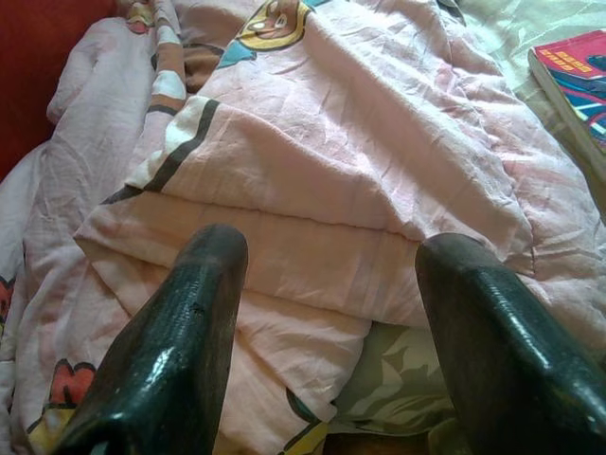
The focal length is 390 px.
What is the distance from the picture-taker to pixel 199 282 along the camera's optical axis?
0.229 ft

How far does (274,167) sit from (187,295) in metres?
0.18

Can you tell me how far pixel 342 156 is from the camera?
245 millimetres

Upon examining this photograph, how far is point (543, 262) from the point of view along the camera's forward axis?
0.742 ft

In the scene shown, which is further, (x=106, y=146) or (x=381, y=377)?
(x=106, y=146)

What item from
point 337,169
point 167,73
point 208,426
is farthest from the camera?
point 167,73

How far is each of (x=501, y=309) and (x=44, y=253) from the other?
1.119 ft

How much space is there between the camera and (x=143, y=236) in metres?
0.26

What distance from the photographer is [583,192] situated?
9.50 inches

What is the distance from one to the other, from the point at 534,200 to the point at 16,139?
1.582 feet

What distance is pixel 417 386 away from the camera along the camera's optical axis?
10.99 inches

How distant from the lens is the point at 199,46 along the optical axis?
0.45 meters

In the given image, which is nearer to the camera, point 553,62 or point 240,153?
point 240,153

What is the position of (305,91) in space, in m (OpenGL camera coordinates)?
(0.002, 0.100, -0.281)

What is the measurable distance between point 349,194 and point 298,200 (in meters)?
0.03

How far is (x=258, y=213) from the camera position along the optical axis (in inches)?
9.78

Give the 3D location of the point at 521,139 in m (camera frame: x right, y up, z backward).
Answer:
(0.152, 0.060, -0.261)

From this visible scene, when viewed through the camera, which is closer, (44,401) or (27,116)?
(44,401)

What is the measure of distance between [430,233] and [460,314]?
0.17m

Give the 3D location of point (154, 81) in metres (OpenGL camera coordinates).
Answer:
(-0.151, 0.148, -0.385)

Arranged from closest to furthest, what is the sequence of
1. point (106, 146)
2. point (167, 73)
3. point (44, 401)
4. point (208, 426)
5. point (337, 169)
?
point (208, 426) < point (337, 169) < point (44, 401) < point (106, 146) < point (167, 73)

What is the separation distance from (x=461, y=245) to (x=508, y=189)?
0.18 metres

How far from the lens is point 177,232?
25.9 cm
